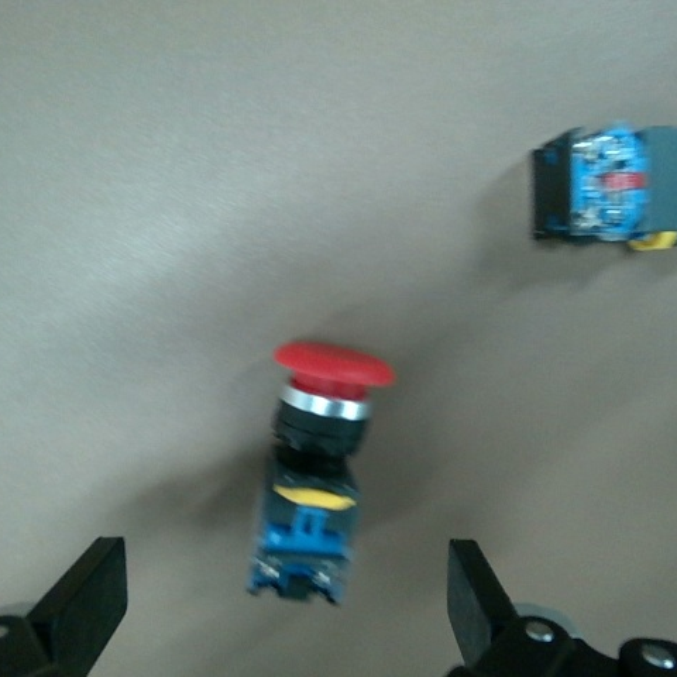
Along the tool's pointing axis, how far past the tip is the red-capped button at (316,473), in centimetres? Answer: The red-capped button at (316,473): 0.6 cm.
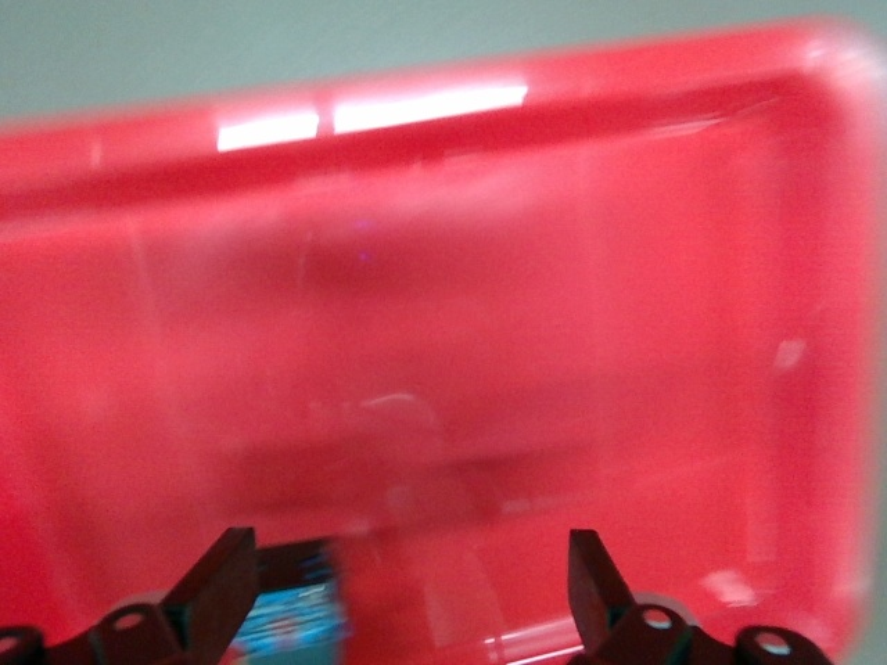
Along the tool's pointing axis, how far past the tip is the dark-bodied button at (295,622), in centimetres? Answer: The dark-bodied button at (295,622): 1.5 cm.
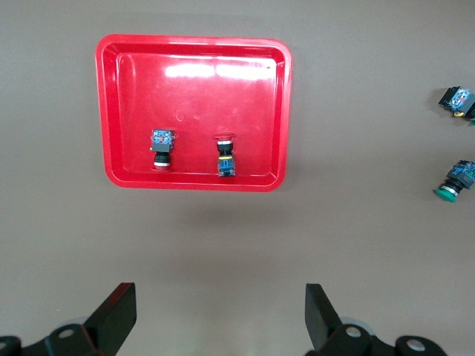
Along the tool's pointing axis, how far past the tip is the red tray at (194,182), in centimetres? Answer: The red tray at (194,182): 37.7 cm.
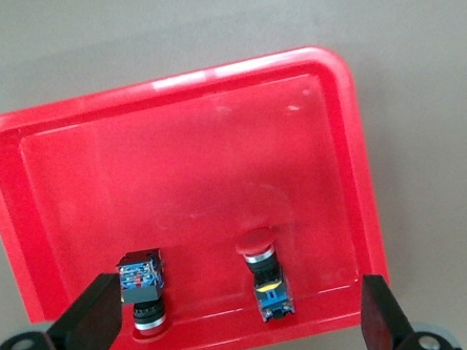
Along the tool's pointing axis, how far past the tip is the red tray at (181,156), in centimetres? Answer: The red tray at (181,156): 21.7 cm.
